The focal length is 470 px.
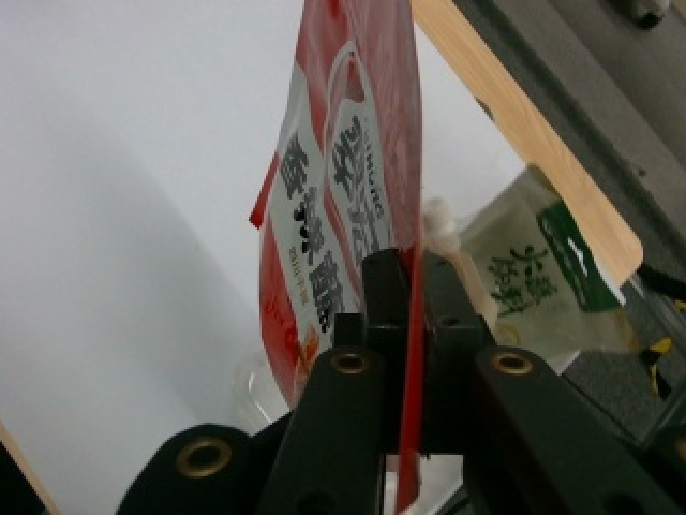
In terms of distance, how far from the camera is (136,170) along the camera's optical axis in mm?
377

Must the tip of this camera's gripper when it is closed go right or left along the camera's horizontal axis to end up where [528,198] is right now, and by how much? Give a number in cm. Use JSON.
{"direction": "right", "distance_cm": 11.5}

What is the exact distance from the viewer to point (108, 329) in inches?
13.33

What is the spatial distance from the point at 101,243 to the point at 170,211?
2.16 inches

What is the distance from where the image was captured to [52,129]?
37.0 centimetres

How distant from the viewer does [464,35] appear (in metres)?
0.543

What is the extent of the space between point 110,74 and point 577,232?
388mm

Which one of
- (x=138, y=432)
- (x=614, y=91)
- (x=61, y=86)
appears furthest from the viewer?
(x=614, y=91)

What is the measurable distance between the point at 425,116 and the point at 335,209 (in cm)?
34.7

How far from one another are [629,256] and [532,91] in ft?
3.337

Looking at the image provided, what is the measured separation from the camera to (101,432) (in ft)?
1.046

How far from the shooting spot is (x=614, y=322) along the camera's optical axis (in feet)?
0.901

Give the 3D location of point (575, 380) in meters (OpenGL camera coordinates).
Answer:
(0.583, -0.309, -1.140)

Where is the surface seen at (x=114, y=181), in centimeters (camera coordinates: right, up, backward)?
(-17.8, 6.0, -37.0)

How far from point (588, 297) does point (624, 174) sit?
130.4 centimetres

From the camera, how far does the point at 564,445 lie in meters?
0.053

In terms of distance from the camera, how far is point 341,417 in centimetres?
6.1

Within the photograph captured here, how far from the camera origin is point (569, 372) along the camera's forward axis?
1.138 metres

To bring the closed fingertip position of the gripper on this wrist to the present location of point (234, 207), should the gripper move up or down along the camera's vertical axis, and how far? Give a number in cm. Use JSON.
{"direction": "up", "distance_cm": 4.8}

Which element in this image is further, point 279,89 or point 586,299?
point 279,89

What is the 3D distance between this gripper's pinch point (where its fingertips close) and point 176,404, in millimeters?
278

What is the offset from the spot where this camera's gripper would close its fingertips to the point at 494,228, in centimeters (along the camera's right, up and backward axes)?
(9.8, 2.8, -22.8)

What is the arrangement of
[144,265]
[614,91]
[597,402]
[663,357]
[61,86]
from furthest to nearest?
[614,91], [663,357], [597,402], [61,86], [144,265]

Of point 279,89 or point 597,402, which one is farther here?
point 597,402

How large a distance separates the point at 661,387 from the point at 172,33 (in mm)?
1374

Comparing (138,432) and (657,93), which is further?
(657,93)

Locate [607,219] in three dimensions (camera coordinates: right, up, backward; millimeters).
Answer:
(304, 43, -521)
